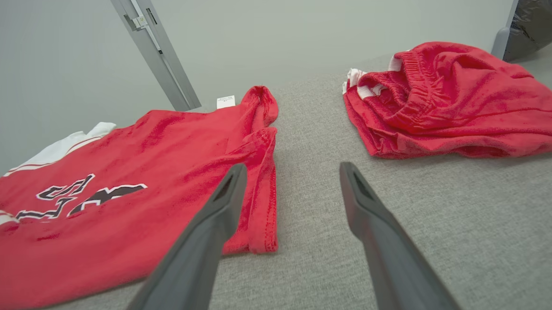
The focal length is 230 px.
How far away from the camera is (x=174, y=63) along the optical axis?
23.83 inches

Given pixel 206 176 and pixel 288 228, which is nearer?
pixel 288 228

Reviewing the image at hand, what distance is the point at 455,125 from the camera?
18.1 cm

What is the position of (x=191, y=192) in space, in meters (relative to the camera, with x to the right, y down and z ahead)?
(-0.070, 0.031, 0.196)

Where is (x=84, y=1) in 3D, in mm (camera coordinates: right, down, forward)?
(-417, -335, 496)

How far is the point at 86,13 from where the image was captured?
0.509m

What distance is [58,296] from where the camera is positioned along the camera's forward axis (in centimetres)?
16.3

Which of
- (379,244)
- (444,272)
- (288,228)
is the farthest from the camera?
(288,228)

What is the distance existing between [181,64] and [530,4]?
1.047 m

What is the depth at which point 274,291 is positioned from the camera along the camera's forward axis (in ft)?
0.465

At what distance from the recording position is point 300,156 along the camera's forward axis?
0.221 metres

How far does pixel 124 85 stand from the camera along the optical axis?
0.619 metres

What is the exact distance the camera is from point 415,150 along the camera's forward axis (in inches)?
6.96

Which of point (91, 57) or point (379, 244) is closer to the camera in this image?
point (379, 244)

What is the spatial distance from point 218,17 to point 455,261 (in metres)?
0.624

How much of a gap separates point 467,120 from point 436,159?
40 millimetres

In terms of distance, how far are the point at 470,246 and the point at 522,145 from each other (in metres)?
0.087

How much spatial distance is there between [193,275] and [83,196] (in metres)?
0.252

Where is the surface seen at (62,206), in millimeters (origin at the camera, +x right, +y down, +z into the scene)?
(-218, 53, 239)

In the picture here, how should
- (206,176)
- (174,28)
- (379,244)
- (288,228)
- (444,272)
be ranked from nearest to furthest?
(379,244) → (444,272) → (288,228) → (206,176) → (174,28)

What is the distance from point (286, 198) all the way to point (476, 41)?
2.855 feet

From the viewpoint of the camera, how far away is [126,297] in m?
0.159

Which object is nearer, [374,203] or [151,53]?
[374,203]
